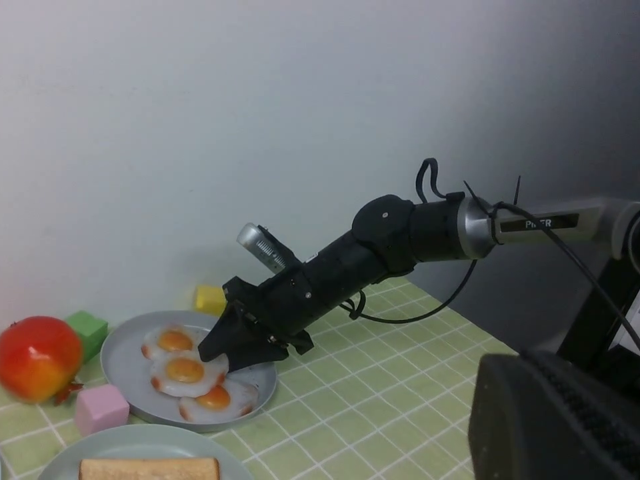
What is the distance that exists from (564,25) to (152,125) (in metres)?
0.830

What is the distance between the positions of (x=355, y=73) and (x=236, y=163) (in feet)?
0.665

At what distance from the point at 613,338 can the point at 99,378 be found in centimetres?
74.6

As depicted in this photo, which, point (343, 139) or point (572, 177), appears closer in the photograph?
point (343, 139)

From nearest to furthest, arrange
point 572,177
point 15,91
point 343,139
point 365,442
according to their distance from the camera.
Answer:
point 15,91, point 365,442, point 343,139, point 572,177

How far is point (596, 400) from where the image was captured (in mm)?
98

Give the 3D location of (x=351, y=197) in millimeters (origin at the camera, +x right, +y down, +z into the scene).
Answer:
(46, -64, 897)

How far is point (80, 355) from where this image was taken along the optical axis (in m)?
0.551

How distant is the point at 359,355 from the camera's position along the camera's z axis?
2.550ft

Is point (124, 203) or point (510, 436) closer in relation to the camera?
point (510, 436)

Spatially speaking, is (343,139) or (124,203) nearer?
(124,203)

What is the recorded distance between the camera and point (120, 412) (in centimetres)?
52.5

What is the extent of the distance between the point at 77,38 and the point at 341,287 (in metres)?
0.326

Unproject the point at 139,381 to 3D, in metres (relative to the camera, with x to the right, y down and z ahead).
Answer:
(-0.185, 0.146, 0.608)

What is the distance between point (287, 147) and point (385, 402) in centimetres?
33.0

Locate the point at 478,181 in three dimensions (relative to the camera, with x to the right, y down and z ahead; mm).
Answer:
(299, -112, 1165)

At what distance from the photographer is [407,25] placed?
80.7 cm

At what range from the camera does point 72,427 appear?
1.756ft

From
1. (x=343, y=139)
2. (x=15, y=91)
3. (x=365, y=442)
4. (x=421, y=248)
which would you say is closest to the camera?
(x=15, y=91)

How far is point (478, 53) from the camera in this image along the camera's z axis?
95.6cm

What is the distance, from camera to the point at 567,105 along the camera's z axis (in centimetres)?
128.8

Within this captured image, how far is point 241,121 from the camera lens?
678 millimetres

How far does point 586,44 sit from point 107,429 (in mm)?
1118
